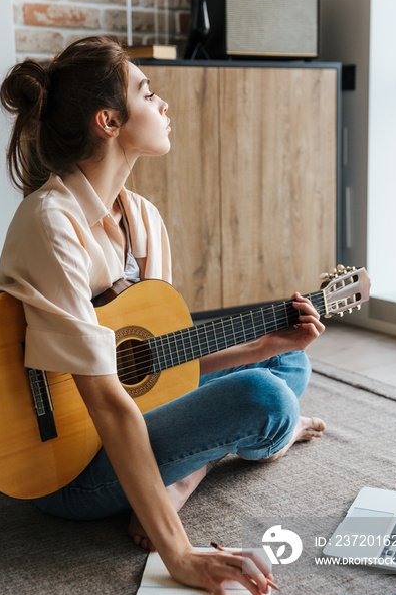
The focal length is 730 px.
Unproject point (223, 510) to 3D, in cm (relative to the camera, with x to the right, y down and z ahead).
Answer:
(6, 46, 159)

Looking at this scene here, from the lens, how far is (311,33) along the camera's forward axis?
9.36 feet

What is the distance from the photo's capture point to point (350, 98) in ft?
10.1

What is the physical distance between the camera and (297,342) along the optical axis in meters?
1.56

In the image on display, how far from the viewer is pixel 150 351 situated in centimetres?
144

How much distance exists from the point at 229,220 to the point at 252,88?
0.50m

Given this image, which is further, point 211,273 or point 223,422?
point 211,273

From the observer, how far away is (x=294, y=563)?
1.39 m

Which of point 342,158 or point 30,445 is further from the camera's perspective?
point 342,158

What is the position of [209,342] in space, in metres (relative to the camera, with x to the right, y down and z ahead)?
(0.02, 0.09, 1.49)

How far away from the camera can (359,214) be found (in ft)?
10.3

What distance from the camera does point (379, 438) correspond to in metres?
1.94

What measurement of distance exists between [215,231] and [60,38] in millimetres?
926

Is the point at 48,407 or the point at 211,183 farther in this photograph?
the point at 211,183

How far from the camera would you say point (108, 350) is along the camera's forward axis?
1204mm

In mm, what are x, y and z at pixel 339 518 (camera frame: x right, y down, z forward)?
(294, 459, 1538)

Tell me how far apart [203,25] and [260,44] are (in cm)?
23

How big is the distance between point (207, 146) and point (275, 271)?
0.58 metres

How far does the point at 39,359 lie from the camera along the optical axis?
4.03 feet

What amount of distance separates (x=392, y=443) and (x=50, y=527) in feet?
2.93

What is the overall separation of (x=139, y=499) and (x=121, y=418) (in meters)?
0.13
